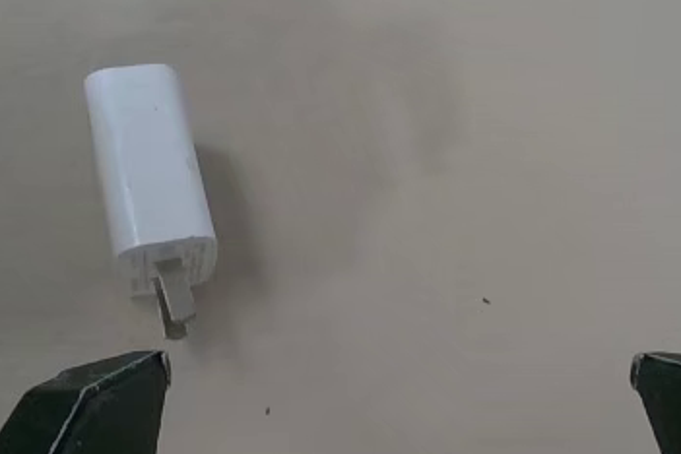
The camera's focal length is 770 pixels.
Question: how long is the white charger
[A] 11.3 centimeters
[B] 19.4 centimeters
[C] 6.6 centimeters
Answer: C

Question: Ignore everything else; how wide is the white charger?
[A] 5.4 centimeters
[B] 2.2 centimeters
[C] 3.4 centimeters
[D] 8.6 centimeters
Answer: B

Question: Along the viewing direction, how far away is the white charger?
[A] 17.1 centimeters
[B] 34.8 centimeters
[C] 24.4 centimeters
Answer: A

